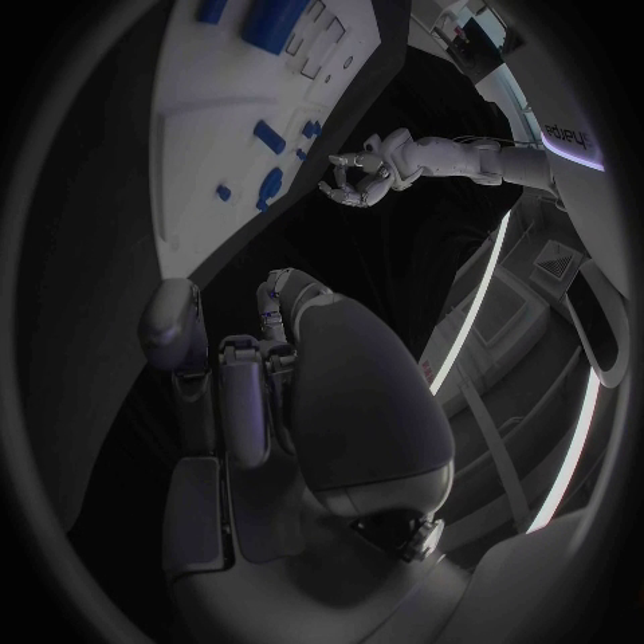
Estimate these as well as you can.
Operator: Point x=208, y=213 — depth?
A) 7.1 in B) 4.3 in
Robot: A) 7.1 in
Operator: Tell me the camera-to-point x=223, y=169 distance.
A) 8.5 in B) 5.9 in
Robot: B) 5.9 in
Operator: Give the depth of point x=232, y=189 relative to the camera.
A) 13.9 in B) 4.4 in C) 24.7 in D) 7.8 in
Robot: D) 7.8 in
